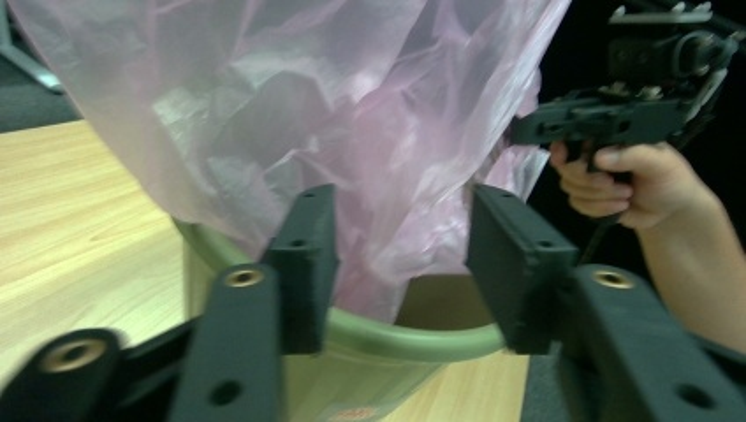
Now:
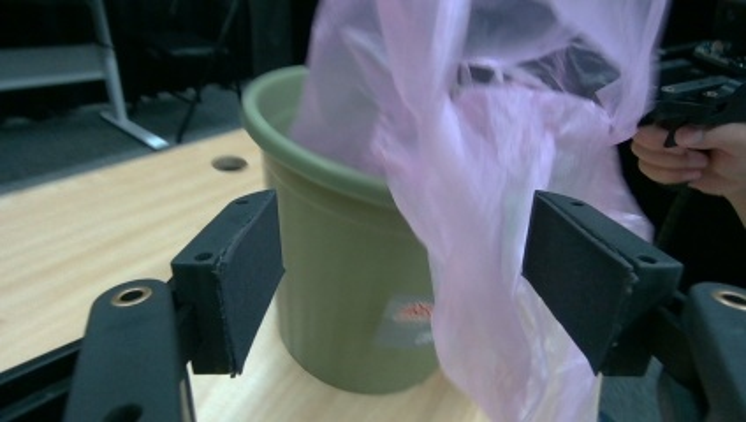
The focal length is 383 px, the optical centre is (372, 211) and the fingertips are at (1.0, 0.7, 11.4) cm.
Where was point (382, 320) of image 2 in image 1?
[317, 419]
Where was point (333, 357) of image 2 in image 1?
out of view
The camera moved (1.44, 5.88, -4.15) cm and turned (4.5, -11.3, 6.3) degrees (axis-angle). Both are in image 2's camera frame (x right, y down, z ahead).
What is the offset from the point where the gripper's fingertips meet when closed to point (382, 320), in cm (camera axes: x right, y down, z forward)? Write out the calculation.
In image 1: (317, 419)
Lens distortion: small
Without the rotation = (317, 419) rotated by (-4.5, 11.3, -6.3) degrees = (418, 460)
Parallax in y = 460 - 320 = 140 px
Pixels from centre = 460 - 211 = 249 px
Depth = (focal length × move down - pixels from centre × move ahead) / parallax = (383 × 5.88 - 249 × (-4.15)) / 140 = (2252.04 - (-1033.35)) / 140 = 3285.39 / 140 = 23.5 cm
Right of the camera = (x - centre x) × depth / focal length = (382 - 372) × 23.5 / 383 = 0.6 cm
Down from the camera = (y - centre y) × depth / focal length = (320 - 211) × 23.5 / 383 = 6.7 cm
Offset = (right, down, depth) - fingertips = (0.6, 6.7, 23.5) - (1.0, 0.7, 11.4) = (-0.4, 6.0, 12.1) cm
Is that point where the fingertips would close? no
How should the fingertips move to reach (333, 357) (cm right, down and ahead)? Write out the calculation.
In image 1: out of view, so can't triangulate
Depth by eye ≈ 27.5 cm
Right of the camera ≈ -2.9 cm
Down from the camera ≈ 10.6 cm
Offset = (right, down, depth) - fingertips = (-2.9, 10.6, 27.5) - (1.0, 0.7, 11.4) = (-3.9, 9.9, 16.1) cm
Is that point where the fingertips would close? no
